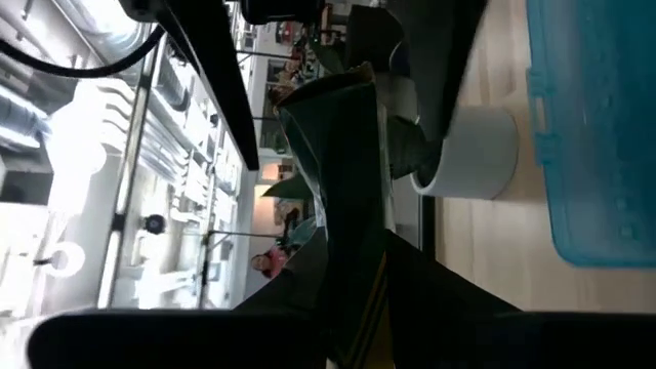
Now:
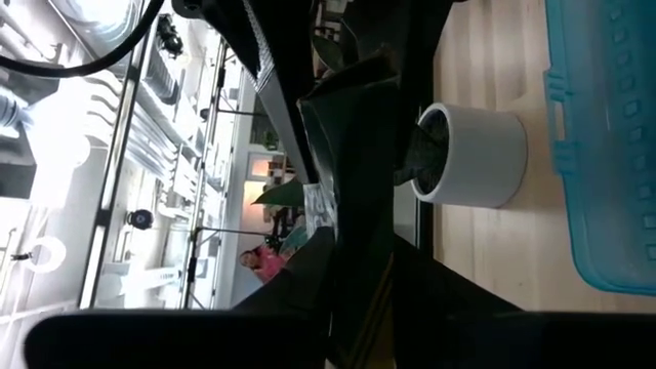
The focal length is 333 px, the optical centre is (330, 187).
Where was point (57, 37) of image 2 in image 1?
[72, 49]
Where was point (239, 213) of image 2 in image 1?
[250, 217]
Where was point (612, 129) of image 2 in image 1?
[589, 121]
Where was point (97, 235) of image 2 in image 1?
[113, 240]
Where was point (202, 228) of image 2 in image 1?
[214, 231]
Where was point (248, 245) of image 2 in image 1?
[259, 248]
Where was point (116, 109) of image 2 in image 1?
[129, 116]
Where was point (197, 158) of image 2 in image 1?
[208, 163]
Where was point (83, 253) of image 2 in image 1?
[100, 258]
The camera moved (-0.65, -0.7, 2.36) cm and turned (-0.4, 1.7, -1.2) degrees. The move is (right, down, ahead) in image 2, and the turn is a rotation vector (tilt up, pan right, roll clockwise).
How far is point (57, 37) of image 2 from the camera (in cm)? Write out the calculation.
In image 1: (72, 49)
Lens distortion: small
With the camera's turn undone = (72, 49) rotated by (0.4, -1.7, 1.2) degrees = (58, 37)
Shift in x = 58 - 57 = 1 px, too small to triangulate
Estimated depth ≈ 240.6 cm
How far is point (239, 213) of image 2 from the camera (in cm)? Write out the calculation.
In image 1: (250, 217)
Lens distortion: small
With the camera's turn undone = (250, 217) rotated by (0.4, -1.7, 1.2) degrees = (239, 213)
Shift in x = 239 - 239 = 0 px, too small to triangulate
Estimated depth ≈ 417.6 cm
